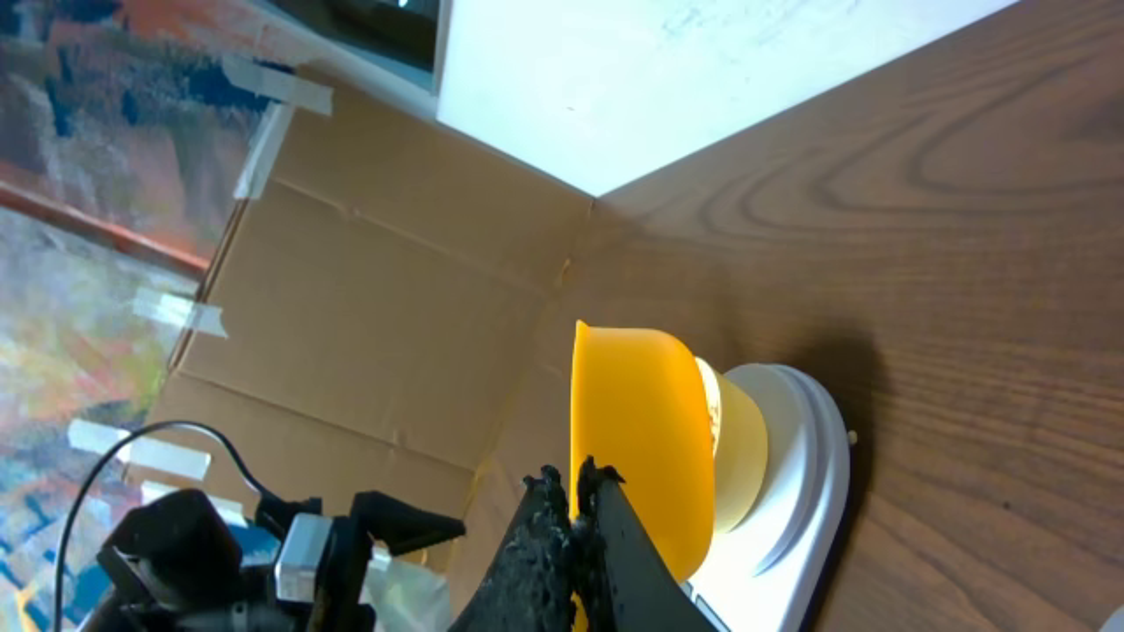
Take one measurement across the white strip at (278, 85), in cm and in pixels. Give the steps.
True span ≈ 19.1 cm
Edge pixels: (222, 66), (330, 103)
Apparent span = √((330 - 222)² + (103 - 66)²) = 114 px
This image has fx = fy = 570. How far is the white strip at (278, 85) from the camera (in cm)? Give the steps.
Depth = focal length · true span / apparent span = 570 · 19.1 / 114 = 95.5 cm
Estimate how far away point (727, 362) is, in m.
0.489
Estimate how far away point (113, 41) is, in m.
0.964
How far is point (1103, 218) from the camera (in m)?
0.255
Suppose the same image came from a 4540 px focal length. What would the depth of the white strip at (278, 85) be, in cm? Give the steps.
Depth = focal length · true span / apparent span = 4540 · 19.1 / 114 = 760.6 cm
